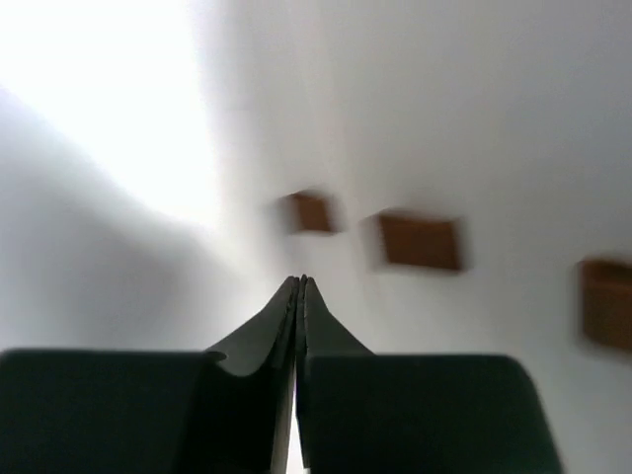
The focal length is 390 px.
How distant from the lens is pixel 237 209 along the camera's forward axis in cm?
23.4

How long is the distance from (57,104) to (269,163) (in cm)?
10.6

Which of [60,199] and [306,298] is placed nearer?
[306,298]

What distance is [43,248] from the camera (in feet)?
0.62

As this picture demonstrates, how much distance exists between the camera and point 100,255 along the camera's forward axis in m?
0.20

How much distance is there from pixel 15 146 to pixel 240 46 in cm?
11.7

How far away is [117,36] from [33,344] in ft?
0.52

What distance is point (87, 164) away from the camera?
0.19 meters

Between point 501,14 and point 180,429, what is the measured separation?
99 mm

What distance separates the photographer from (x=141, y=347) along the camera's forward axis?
221 millimetres

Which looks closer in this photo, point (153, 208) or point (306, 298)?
point (306, 298)

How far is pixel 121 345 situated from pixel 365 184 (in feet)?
0.54

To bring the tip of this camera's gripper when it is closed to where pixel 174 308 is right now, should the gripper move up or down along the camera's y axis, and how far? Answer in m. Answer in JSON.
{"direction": "down", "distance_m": 0.022}

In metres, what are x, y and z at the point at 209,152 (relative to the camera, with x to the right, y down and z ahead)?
(-0.060, -0.051, 0.219)

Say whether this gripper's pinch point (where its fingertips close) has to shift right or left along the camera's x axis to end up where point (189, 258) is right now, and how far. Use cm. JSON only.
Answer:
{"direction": "left", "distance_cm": 6.8}

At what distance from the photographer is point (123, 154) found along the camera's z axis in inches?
7.78

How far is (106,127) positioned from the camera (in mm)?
191

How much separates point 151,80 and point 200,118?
0.099ft

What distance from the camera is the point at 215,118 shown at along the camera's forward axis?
0.712 feet

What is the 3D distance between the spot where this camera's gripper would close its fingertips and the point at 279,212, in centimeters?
10.6

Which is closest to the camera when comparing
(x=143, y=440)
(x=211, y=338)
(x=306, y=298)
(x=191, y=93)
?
(x=143, y=440)

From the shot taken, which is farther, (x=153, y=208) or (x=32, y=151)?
(x=153, y=208)

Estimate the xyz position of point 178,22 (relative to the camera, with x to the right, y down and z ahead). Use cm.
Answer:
(-7.1, -11.4, 19.8)

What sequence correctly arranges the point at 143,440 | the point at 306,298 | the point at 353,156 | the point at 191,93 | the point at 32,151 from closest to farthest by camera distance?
the point at 143,440 < the point at 306,298 < the point at 353,156 < the point at 32,151 < the point at 191,93

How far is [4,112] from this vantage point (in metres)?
0.17

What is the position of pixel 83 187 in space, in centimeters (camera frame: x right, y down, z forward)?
(-11.6, -2.8, 19.1)

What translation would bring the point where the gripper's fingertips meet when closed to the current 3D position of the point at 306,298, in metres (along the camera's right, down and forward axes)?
(0.003, 0.000, -0.032)
